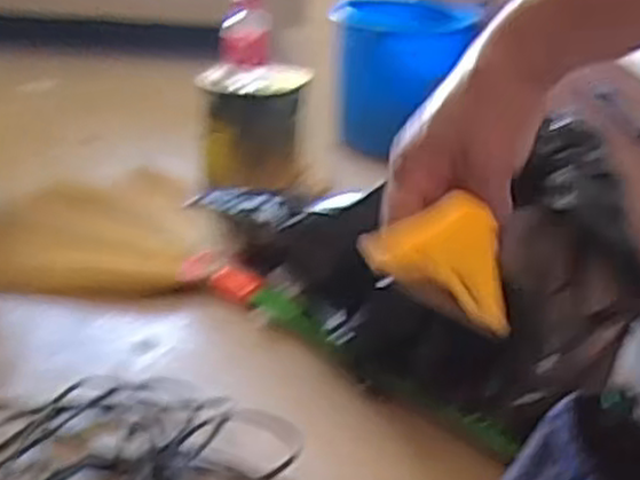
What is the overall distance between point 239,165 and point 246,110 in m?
0.080

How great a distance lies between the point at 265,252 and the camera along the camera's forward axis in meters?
1.056

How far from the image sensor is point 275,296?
1000 mm

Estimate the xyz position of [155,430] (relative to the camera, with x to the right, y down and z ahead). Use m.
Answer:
(-0.159, 0.183, 0.778)

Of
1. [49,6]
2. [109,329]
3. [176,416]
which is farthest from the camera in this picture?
[49,6]

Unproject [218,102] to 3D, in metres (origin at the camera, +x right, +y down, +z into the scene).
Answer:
(-0.147, -0.195, 1.192)

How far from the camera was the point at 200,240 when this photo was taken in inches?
43.16

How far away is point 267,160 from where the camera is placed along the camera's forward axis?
1.234 m

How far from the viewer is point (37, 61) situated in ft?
5.356

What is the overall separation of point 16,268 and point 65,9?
1267mm

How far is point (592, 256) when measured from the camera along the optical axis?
0.750m

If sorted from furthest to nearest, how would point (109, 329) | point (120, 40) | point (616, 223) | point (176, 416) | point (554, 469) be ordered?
point (120, 40) > point (109, 329) > point (176, 416) > point (616, 223) > point (554, 469)

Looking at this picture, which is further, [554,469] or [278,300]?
[278,300]

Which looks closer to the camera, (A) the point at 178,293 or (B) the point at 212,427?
(B) the point at 212,427

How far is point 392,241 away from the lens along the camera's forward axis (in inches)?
14.02

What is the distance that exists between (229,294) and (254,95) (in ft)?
1.066

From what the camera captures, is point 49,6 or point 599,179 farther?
point 49,6

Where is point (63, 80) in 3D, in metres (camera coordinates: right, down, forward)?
(-0.516, -0.319, 1.660)

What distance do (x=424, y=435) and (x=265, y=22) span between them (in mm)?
620

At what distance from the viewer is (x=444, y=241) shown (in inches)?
14.28

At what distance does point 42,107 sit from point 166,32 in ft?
0.954

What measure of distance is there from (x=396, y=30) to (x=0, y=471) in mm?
952

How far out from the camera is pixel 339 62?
1398mm
